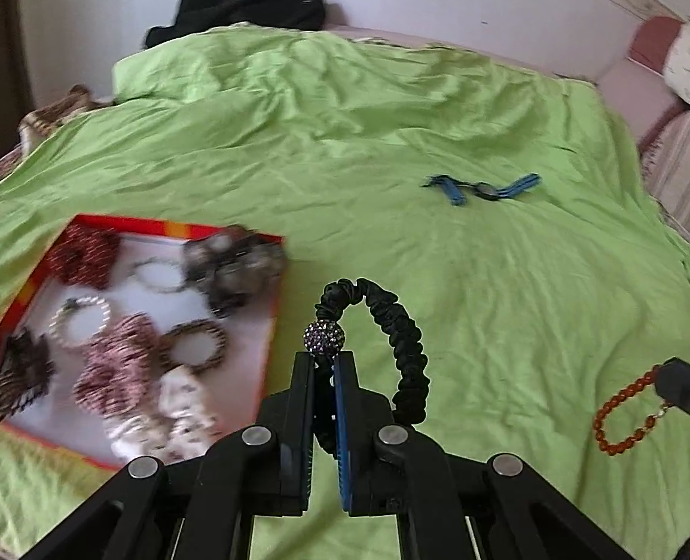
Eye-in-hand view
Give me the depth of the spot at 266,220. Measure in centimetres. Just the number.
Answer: 44.3
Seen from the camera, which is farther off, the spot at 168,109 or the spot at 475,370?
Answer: spot at 168,109
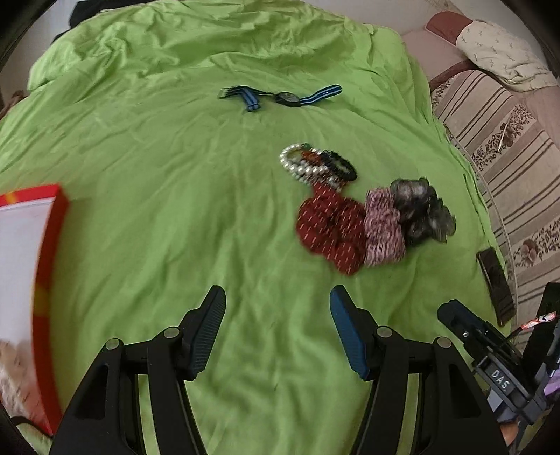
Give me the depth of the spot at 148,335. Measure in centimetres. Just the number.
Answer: 13.4
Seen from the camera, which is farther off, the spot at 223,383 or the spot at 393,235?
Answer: spot at 393,235
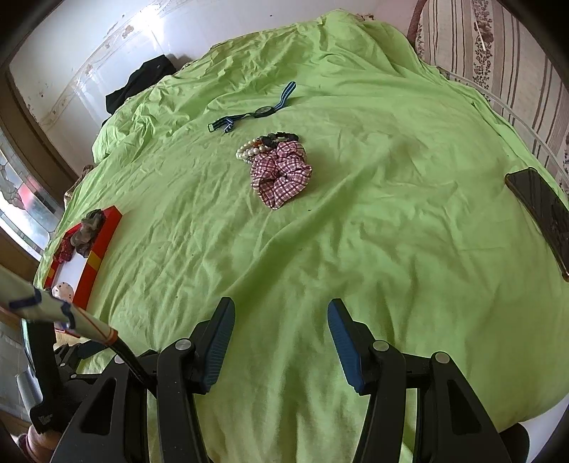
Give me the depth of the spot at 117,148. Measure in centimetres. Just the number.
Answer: 50.9
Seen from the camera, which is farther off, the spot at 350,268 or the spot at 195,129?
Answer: spot at 195,129
